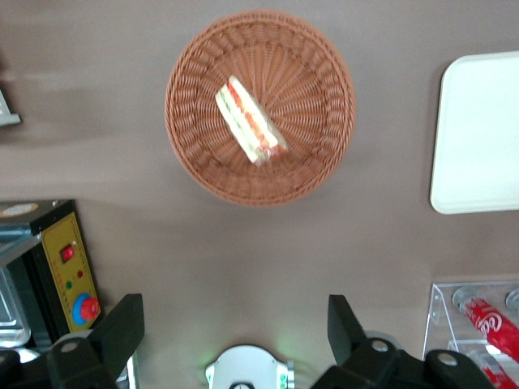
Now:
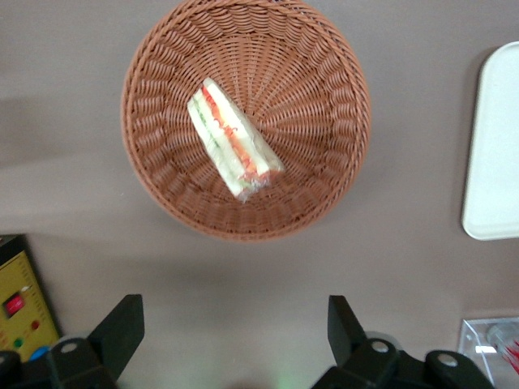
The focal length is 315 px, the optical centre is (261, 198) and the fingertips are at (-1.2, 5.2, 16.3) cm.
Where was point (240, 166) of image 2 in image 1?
[257, 140]
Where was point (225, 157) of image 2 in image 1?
[245, 134]
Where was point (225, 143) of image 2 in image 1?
[245, 124]
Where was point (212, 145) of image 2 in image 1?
[234, 126]
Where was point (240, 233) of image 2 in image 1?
[252, 199]
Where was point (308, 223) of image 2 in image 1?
[306, 192]
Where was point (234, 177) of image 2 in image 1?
[252, 148]
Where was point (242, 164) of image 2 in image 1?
[258, 139]
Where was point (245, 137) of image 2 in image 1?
[260, 120]
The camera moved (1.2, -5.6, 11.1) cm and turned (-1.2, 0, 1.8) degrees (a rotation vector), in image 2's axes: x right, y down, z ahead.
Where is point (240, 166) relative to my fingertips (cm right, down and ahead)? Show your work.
Match in image 1: (257, 140)
Lens distortion: small
Corrected for the turn = (257, 140) rotated by (1.2, 0, -1.8) degrees = (255, 133)
Parallax in y = 133 - 166 = -33 px
Pixels from centre = 133 - 198 = -65 px
Depth = (focal length * move down - pixels from centre * move ahead) / parallax = (315 * (-5.6) - (-65) * 11.1) / (-33) = (-1764 - (-721.5)) / (-33) = -1042.5 / (-33) = 31.6 cm
Right of the camera = (x - centre x) * depth / focal length = (240 - 261) * 31.6 / 315 = -2.1 cm
Down from the camera = (y - centre y) * depth / focal length = (166 - 198) * 31.6 / 315 = -3.2 cm
From the fingertips = (right, down, depth) - fingertips = (-2.1, -3.2, 31.6) - (-1.2, 5.2, 16.3) = (-0.9, -8.4, 15.3) cm
Is that point where the fingertips would close? no
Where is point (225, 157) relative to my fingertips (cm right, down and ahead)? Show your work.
Match in image 1: (245, 134)
Lens distortion: small
Corrected for the turn = (245, 134) rotated by (1.2, 0, -1.8) degrees = (243, 128)
Parallax in y = 128 - 157 = -29 px
Pixels from centre = 128 - 198 = -70 px
Depth = (focal length * move down - pixels from centre * move ahead) / parallax = (315 * (-5.6) - (-70) * 11.1) / (-29) = (-1764 - (-777)) / (-29) = -987 / (-29) = 34.0 cm
Right of the camera = (x - centre x) * depth / focal length = (225 - 261) * 34.0 / 315 = -3.9 cm
Down from the camera = (y - centre y) * depth / focal length = (157 - 198) * 34.0 / 315 = -4.4 cm
From the fingertips = (right, down, depth) - fingertips = (-3.9, -4.4, 34.0) - (-1.2, 5.2, 16.3) = (-2.7, -9.6, 17.7) cm
Is that point where the fingertips would close? no
